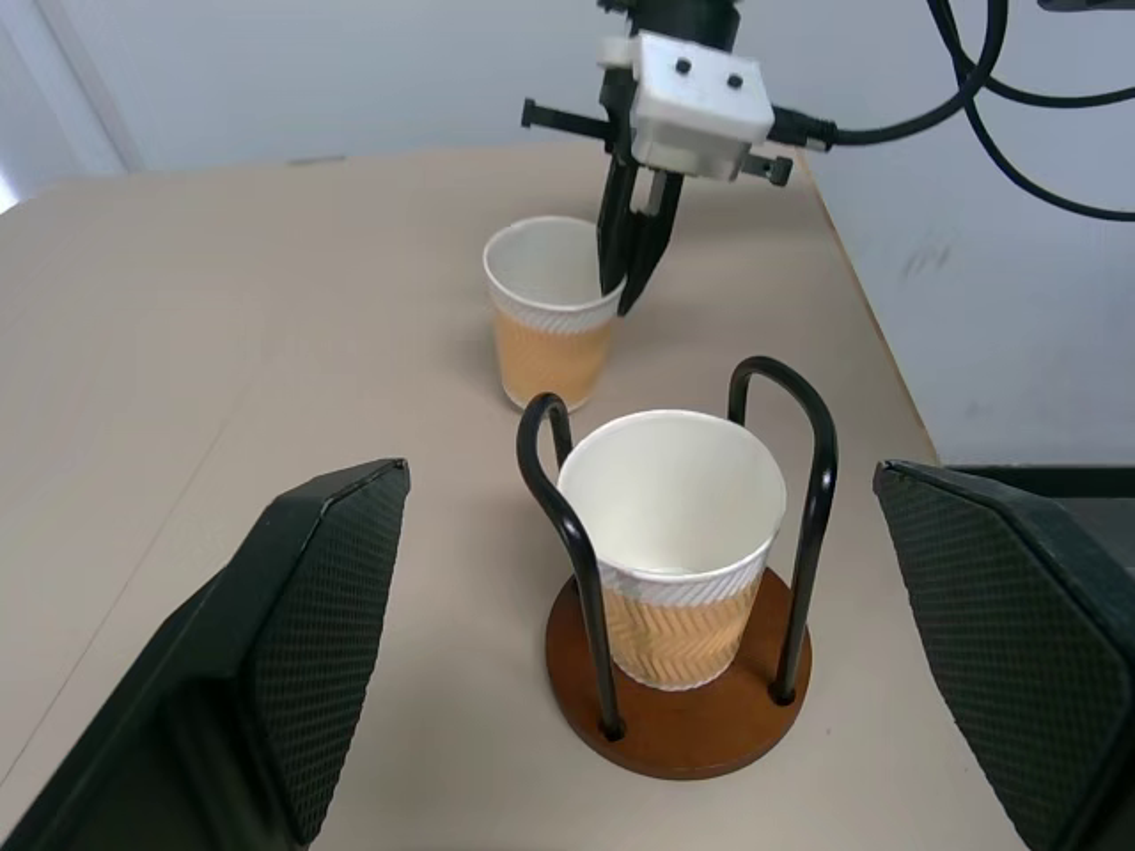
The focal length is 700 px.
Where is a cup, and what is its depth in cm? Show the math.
Pixel: (554, 318)
Endpoints: (543, 216), (572, 407)
Span in pixels = √((572 − 543)² + (407 − 216)²) = 193 px
True span ≈ 10.0 cm
Distance from the camera = focal length × true span / span in pixels = 700 × 10.0 / 193 = 36.3 cm
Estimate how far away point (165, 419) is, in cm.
41.4
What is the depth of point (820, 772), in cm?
23.6
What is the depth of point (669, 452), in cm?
25.7
